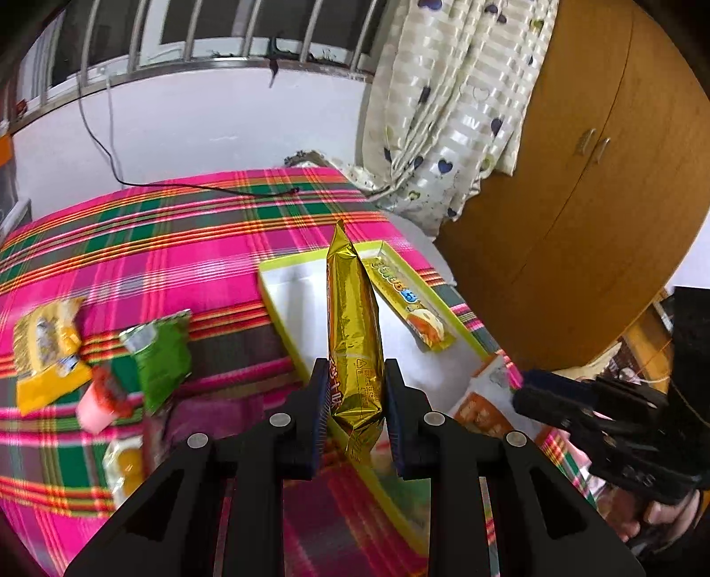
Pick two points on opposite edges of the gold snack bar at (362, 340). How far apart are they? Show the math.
Actual size ≈ 2.2 cm
Endpoints: (329, 342), (381, 340)
Size in pixels = √((381 − 329)² + (342 − 340)²) = 52 px
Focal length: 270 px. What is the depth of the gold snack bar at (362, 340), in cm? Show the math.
Distance = focal length × actual size ÷ size in pixels = 270 × 2.2 ÷ 52 = 11.4 cm
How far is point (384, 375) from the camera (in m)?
0.107
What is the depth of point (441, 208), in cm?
87.2
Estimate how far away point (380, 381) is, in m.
0.103
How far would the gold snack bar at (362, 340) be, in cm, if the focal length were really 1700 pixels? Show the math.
Distance = focal length × actual size ÷ size in pixels = 1700 × 2.2 ÷ 52 = 71.9 cm
